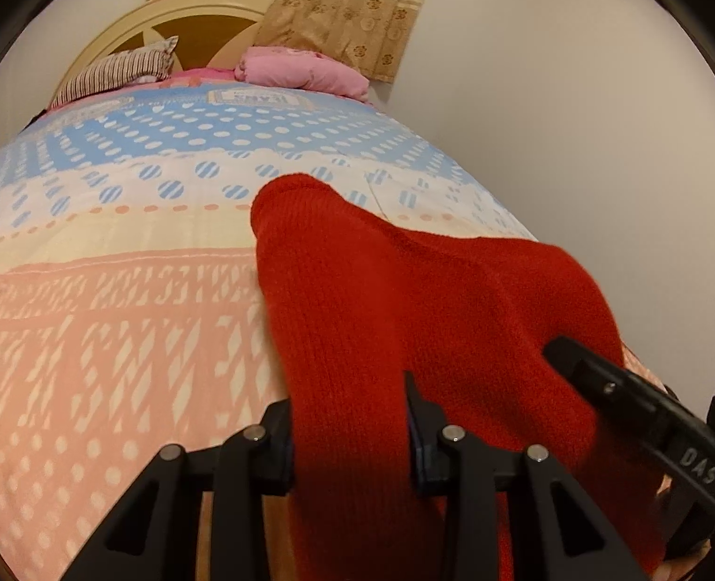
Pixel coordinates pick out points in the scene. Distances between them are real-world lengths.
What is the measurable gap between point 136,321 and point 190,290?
46mm

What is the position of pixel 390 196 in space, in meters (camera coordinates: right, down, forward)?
(0.044, -0.127, 0.371)

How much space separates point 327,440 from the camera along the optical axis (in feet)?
0.253

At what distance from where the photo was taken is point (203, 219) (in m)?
0.237

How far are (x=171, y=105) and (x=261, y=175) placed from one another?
503 millimetres

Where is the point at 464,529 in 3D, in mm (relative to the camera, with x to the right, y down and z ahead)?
(24, 51, 43)

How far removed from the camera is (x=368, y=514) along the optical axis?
0.067m

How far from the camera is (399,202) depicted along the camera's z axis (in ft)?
1.205

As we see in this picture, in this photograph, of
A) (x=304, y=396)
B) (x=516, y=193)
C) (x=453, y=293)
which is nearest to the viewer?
(x=304, y=396)

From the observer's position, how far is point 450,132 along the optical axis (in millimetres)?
1654

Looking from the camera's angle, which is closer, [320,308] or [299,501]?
[299,501]

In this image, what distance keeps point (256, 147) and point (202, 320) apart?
1.069ft

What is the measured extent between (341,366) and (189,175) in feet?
1.011

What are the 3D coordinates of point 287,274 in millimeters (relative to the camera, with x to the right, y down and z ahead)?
(-31, -7, 126)

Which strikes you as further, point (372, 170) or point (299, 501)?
point (372, 170)

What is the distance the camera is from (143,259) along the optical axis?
0.600 ft

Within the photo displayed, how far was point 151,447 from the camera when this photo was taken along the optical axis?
10.2 centimetres

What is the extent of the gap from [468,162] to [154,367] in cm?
186.5

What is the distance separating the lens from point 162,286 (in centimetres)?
17.3

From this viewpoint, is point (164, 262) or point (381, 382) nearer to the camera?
point (381, 382)

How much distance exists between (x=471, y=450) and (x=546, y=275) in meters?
0.105

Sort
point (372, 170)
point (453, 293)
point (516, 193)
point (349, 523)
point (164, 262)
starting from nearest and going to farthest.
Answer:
1. point (349, 523)
2. point (453, 293)
3. point (164, 262)
4. point (372, 170)
5. point (516, 193)

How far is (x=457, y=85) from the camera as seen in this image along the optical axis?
1.502 meters
